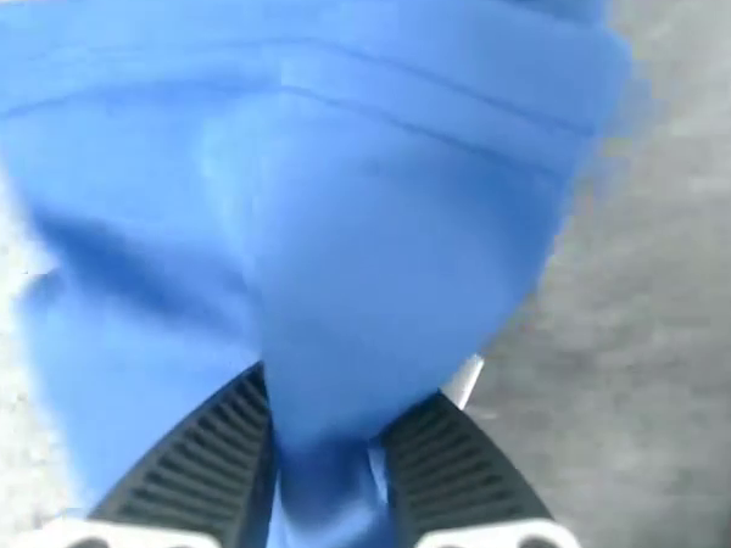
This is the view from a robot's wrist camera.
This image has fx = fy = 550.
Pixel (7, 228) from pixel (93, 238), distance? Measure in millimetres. The distance is about 31 millimetres.
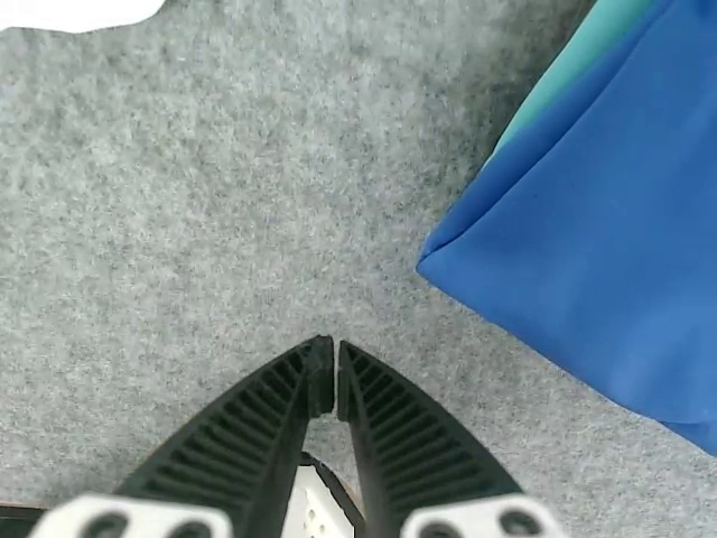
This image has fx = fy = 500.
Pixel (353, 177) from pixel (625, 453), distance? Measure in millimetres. The distance is about 193 millimetres.
